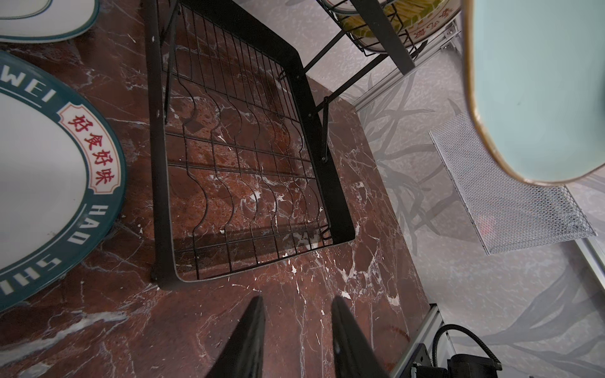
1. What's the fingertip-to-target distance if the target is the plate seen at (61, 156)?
~24.6 cm
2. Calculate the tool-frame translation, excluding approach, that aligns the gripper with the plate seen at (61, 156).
left: 21.4 cm, then up: 2.6 cm
